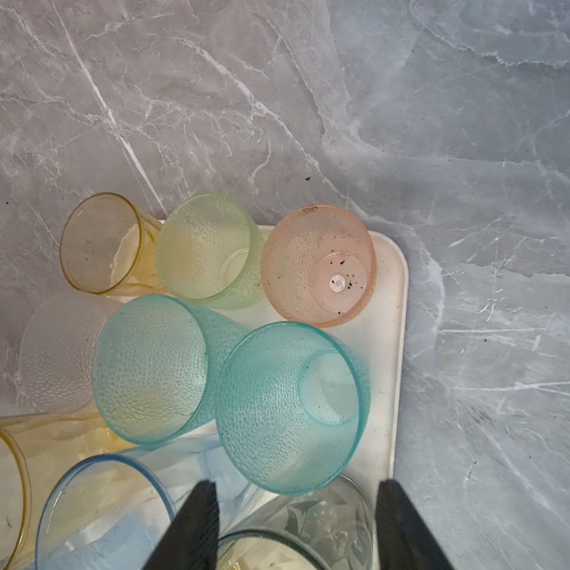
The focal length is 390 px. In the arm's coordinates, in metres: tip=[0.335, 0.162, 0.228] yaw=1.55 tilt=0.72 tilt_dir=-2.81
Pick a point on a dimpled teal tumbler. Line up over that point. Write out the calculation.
Dimpled teal tumbler: at (291, 388)
Going straight down, the gripper lands at: (359, 432)
Gap right in the image ~ -0.034 m
Gap up in the image ~ 0.018 m
Image right, in the arm's axes = (cos(yaw), sin(yaw)) = (cos(1.55), sin(1.55)) = (0.021, 1.000)
Image up, in the arm's axes = (-sin(yaw), cos(yaw)) = (-1.000, 0.021)
Move = gap right * image right + gap up * image up = -0.034 * (0.021, 1.000) + 0.018 * (-1.000, 0.021) = (-0.019, -0.034) m
Target = tip + move = (0.335, 0.162) + (-0.019, -0.034) = (0.316, 0.128) m
Distance to move = sqrt((-0.019)**2 + (-0.034)**2) = 0.039 m
Already lined up (within 0.02 m)? 0.039 >= 0.02, so no
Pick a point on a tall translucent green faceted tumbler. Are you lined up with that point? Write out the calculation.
Tall translucent green faceted tumbler: at (209, 240)
Going straight down, the gripper lands at: (359, 432)
Gap right in the image ~ -0.101 m
Gap up in the image ~ 0.107 m
Image right, in the arm's axes = (cos(yaw), sin(yaw)) = (cos(1.55), sin(1.55)) = (0.021, 1.000)
Image up, in the arm's axes = (-sin(yaw), cos(yaw)) = (-1.000, 0.021)
Move = gap right * image right + gap up * image up = -0.101 * (0.021, 1.000) + 0.107 * (-1.000, 0.021) = (-0.109, -0.099) m
Target = tip + move = (0.335, 0.162) + (-0.109, -0.099) = (0.226, 0.063) m
Distance to move = sqrt((-0.109)**2 + (-0.099)**2) = 0.147 m
Lined up (within 0.02 m)? 0.147 >= 0.02, so no
